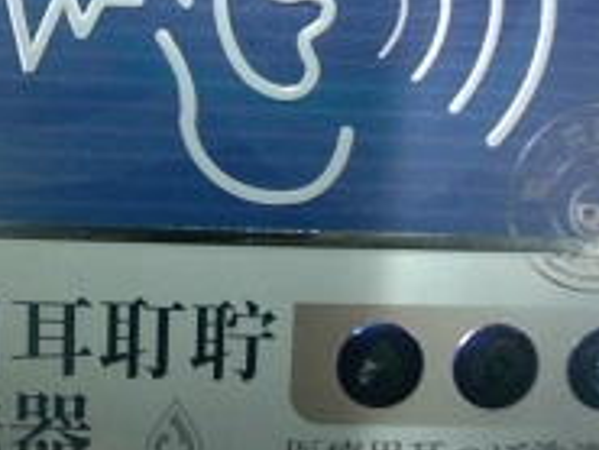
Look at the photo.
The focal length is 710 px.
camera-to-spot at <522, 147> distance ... 0.069 meters.
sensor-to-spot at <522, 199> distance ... 0.070 meters.
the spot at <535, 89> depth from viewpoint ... 0.069 meters.
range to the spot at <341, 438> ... 0.069 meters.
